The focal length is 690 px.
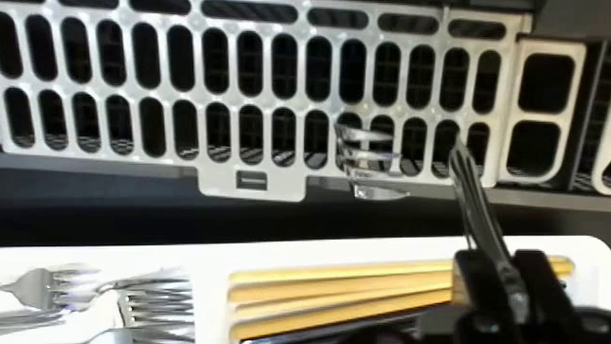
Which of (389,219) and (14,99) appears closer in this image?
(14,99)

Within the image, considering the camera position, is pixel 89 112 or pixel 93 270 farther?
pixel 93 270

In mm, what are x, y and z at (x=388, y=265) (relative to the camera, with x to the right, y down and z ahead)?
(48, 54, 397)

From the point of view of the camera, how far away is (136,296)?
0.409 meters

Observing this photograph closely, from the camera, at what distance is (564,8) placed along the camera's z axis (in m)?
0.223

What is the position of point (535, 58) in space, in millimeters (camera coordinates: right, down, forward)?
(85, -42, 254)

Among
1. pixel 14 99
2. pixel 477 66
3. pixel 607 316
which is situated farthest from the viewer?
pixel 14 99

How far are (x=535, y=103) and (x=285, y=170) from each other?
99 millimetres

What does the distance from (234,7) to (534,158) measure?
0.127m

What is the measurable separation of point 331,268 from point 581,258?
14.2cm

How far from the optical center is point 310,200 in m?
0.405

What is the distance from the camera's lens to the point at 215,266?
0.384 m

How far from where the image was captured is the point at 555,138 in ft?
0.866

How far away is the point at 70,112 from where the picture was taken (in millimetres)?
269

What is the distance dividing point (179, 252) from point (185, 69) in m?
0.136

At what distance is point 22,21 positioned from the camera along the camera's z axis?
0.842 ft

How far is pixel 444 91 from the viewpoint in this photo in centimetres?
25.6
